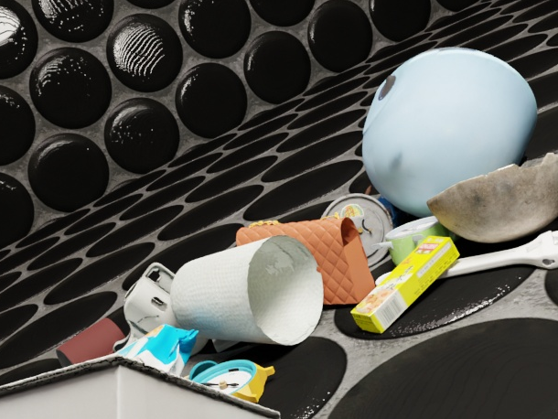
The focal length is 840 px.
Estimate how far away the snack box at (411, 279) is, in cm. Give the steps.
Edge pixels: (359, 327), (450, 238)
Physical size ~ 15.0 cm
Size in pixels = sqrt((450 - 359)**2 + (327 - 238)**2) = 127 px
Depth = focal length * physical size / size in pixels = 840 * 15.0 / 127 = 99.2 cm
